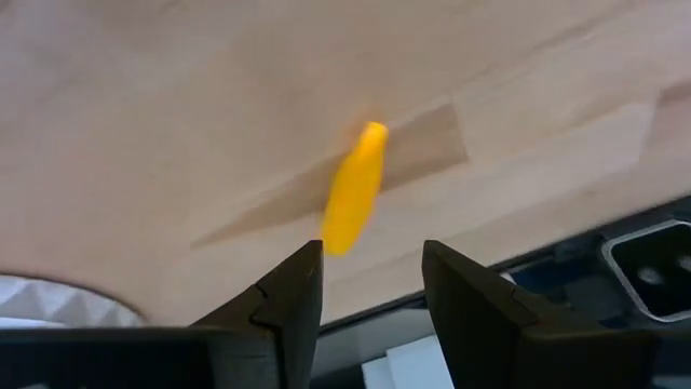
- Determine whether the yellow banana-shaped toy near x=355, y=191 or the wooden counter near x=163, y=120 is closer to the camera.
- the wooden counter
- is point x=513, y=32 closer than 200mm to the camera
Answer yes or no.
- yes
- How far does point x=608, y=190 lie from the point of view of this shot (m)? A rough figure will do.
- about 0.18m
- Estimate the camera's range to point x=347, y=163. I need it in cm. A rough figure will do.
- about 12cm
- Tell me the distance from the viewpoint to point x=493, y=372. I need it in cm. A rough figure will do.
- about 7cm
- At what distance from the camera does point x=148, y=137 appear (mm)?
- about 108mm
